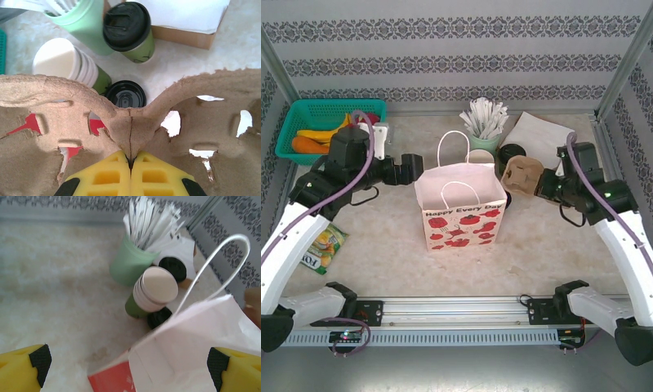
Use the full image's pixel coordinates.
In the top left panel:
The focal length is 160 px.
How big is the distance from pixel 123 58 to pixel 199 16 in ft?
0.60

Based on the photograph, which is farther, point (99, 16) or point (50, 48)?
point (99, 16)

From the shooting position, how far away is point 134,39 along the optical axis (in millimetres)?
259

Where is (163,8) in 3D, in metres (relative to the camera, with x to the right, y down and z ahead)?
(0.069, -0.188, 0.329)

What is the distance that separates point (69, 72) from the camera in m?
0.24

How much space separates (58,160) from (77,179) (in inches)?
2.66

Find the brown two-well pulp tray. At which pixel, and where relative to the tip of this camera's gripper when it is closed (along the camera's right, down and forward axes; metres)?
[122,118], offset (-0.005, -0.026, -0.010)

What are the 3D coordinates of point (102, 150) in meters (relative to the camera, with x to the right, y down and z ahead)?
(-0.020, 0.035, 0.110)

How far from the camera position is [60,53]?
0.838ft

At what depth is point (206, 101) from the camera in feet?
0.30

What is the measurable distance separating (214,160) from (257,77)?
6.4 cm

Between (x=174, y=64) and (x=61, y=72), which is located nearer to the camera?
(x=61, y=72)

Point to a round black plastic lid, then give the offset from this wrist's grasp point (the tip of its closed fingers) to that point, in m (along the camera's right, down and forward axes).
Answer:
(125, 94), offset (-0.011, -0.047, 0.249)

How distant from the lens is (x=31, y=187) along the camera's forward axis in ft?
0.35

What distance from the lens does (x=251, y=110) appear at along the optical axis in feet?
0.30

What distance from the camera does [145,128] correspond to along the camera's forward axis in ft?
0.28

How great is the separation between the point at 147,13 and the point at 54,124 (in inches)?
9.12

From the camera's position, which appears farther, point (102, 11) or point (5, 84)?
point (102, 11)

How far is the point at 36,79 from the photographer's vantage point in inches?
2.83
